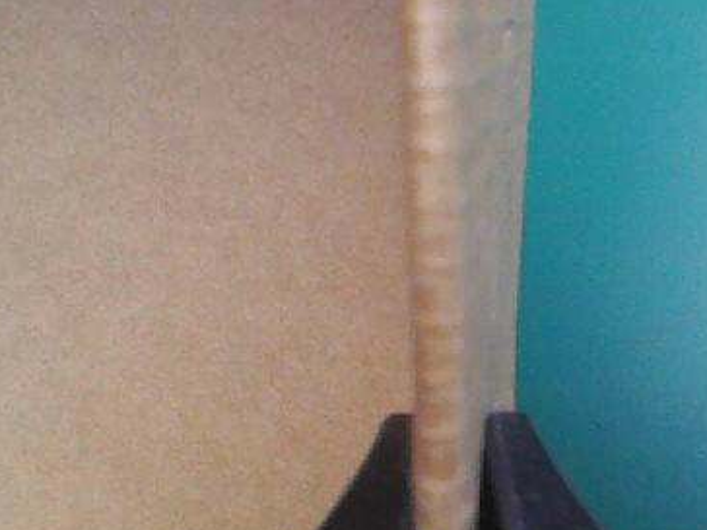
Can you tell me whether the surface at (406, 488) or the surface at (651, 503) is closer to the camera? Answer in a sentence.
The surface at (406, 488) is closest.

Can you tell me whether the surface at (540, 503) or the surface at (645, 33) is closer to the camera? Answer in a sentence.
The surface at (540, 503) is closest.

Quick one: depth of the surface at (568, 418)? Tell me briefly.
36.7 centimetres from the camera.

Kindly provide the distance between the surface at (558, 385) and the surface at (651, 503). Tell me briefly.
Close to 5.7 centimetres.

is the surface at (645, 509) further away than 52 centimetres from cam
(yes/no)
no

